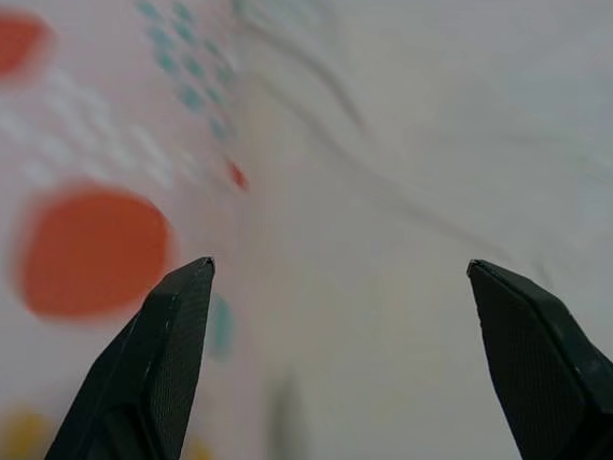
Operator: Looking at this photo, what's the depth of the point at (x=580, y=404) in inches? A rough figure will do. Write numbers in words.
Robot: three inches
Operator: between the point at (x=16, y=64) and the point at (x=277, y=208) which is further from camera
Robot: the point at (x=277, y=208)
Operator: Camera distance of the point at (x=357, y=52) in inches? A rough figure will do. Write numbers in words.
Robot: nineteen inches
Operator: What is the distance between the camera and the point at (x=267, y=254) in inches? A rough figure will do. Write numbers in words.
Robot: twelve inches
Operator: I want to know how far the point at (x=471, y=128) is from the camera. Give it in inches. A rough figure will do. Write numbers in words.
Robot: sixteen inches
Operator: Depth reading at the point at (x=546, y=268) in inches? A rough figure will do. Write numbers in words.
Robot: thirteen inches
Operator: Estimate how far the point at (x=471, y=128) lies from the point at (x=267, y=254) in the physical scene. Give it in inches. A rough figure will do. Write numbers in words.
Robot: nine inches
